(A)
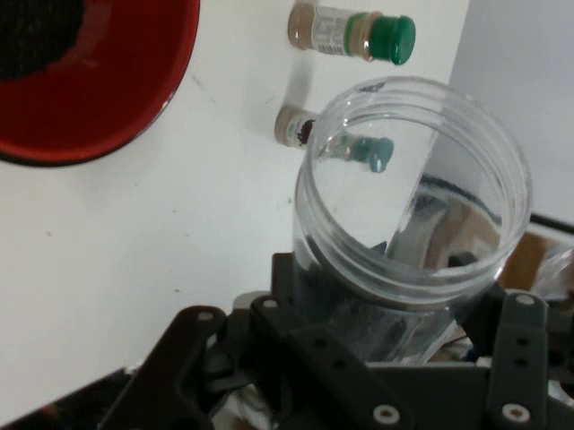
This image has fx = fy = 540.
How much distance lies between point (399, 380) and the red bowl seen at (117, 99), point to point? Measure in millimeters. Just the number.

226

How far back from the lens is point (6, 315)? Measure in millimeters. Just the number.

325

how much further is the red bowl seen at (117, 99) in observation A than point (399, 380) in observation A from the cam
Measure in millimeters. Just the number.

172

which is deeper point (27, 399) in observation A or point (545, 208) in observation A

point (545, 208) in observation A

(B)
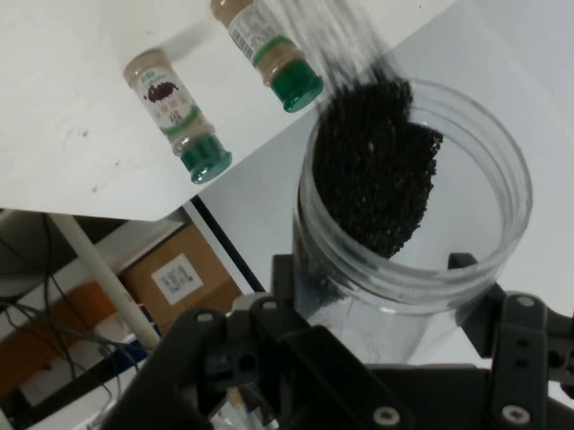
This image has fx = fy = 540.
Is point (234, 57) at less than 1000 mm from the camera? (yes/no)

Yes.

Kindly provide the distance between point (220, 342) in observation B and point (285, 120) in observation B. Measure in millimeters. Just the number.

697

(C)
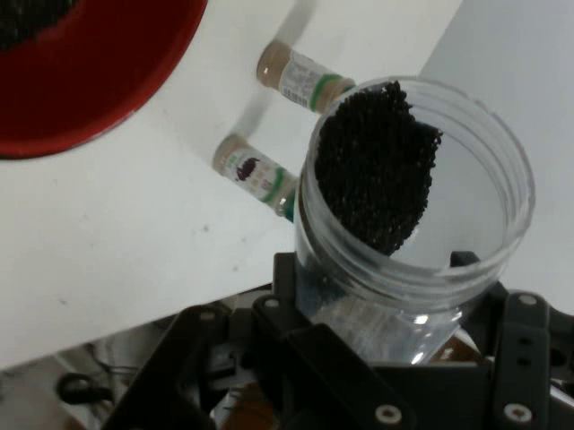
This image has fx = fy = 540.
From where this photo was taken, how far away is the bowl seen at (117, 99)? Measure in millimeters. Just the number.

252

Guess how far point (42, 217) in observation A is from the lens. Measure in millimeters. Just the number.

322

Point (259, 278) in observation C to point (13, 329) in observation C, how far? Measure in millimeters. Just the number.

394

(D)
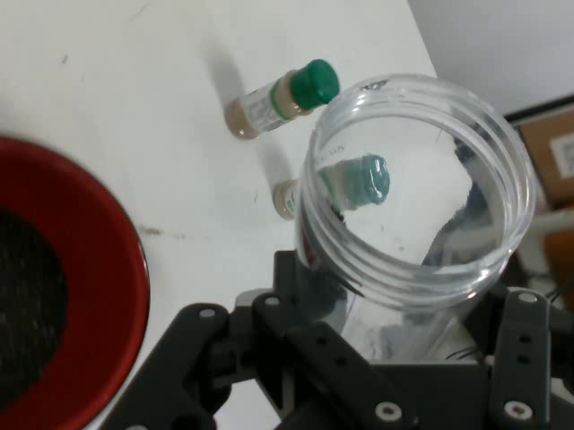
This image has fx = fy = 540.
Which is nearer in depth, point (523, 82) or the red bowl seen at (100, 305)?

red bowl seen at (100, 305)

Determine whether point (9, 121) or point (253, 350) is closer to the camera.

point (253, 350)

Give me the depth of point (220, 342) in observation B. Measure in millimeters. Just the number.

138

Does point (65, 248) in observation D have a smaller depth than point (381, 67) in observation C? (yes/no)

Yes.

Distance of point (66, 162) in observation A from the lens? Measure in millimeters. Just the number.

251

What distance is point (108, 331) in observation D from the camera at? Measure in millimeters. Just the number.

313

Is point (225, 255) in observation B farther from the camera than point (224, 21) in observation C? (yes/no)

Yes.

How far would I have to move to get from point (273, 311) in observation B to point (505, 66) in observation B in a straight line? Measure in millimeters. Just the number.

981

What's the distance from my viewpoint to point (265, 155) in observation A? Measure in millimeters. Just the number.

491

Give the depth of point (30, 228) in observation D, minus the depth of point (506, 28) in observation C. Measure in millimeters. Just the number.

-605

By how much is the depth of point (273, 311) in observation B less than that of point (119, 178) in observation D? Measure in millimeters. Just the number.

245

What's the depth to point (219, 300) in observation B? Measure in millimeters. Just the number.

1386

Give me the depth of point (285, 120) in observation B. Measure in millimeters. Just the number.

812

